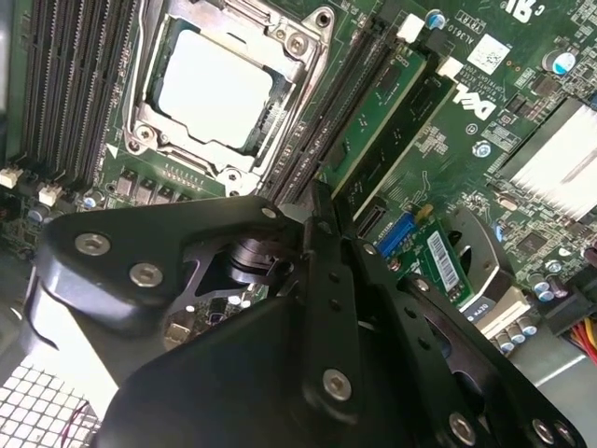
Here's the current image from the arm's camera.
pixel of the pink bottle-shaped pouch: not in this picture
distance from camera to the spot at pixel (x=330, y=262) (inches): 4.1
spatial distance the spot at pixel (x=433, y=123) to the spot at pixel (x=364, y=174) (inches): 1.5
